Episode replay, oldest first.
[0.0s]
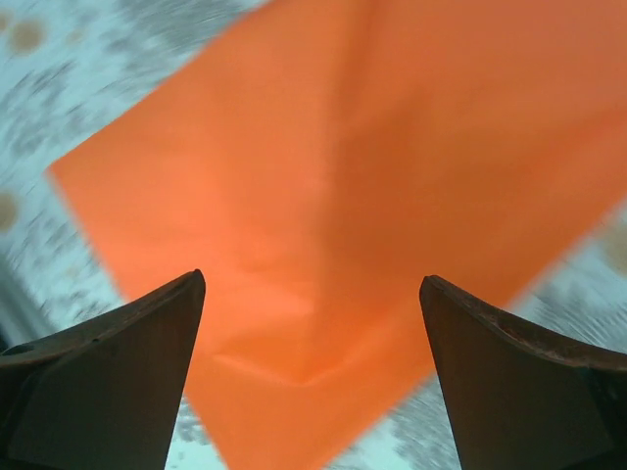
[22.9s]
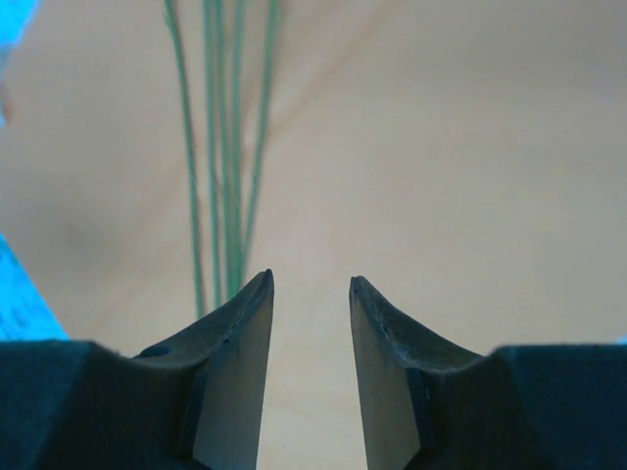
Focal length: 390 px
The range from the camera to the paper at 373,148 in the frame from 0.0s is 0.313 m.
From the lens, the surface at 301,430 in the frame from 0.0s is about 0.287 m away.
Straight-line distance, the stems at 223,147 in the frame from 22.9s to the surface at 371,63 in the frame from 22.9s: 0.141 m.
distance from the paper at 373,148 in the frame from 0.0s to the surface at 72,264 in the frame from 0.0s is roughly 0.277 m
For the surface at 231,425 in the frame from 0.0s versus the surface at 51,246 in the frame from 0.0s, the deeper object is the surface at 51,246 in the frame from 0.0s.
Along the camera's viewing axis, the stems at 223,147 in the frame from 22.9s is 0.334 m out.
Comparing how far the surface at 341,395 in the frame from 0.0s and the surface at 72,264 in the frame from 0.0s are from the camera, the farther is the surface at 72,264 in the frame from 0.0s.
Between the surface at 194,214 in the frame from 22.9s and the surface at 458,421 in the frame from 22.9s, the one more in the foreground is the surface at 458,421 in the frame from 22.9s.
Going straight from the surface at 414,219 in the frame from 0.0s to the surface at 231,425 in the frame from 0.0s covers 0.211 m.
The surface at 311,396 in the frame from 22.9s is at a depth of 0.333 m.
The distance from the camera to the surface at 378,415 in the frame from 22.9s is 0.082 m.
